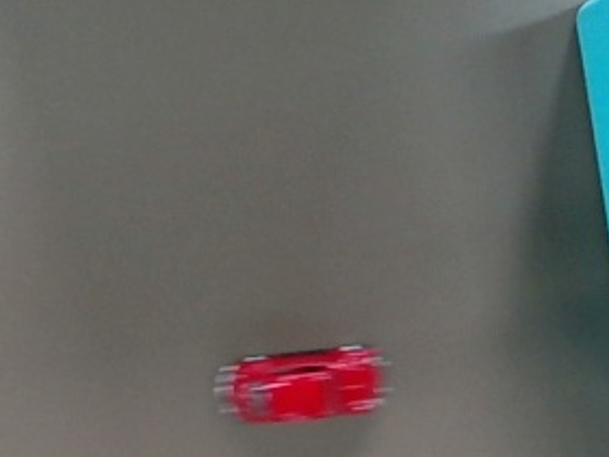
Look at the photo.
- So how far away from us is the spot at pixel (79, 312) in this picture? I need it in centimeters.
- It's about 57.4 centimeters away.
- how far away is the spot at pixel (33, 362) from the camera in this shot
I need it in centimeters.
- Depth: 57.4 centimeters.
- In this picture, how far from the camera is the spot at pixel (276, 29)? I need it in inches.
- Close to 22.3 inches.
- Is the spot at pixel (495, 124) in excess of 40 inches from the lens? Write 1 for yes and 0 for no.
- 0
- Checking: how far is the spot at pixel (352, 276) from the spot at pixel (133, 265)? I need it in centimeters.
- They're about 15.3 centimeters apart.
